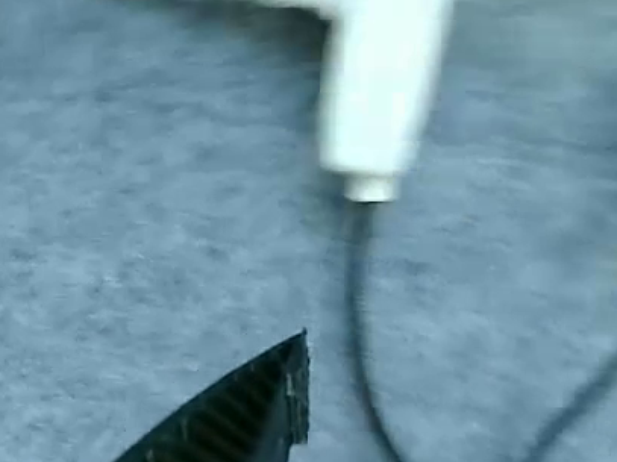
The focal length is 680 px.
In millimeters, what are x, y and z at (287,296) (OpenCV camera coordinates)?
(-6, 19, 197)

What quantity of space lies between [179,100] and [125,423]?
103 millimetres

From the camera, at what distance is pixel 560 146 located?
17.4 centimetres

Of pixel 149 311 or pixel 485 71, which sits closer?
pixel 485 71

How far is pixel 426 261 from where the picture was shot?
18.7cm

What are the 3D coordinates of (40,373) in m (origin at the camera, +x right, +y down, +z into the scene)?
(-0.084, 0.045, 0.217)

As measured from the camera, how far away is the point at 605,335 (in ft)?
0.60

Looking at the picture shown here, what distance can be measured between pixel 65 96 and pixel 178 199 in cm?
4.1

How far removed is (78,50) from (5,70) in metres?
0.02

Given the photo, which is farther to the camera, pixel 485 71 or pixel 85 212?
pixel 85 212

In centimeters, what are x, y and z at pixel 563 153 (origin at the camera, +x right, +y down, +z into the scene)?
(6.5, -2.0, 17.4)

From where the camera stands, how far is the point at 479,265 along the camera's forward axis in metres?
0.18

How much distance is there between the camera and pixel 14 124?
0.20m

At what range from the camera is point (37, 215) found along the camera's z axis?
8.02 inches

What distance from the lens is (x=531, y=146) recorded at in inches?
6.90

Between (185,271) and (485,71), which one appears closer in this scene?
(485,71)

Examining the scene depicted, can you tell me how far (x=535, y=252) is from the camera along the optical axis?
18.2 centimetres

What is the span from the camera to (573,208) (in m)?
0.18

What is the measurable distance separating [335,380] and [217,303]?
42mm

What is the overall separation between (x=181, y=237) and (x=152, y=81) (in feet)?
0.14
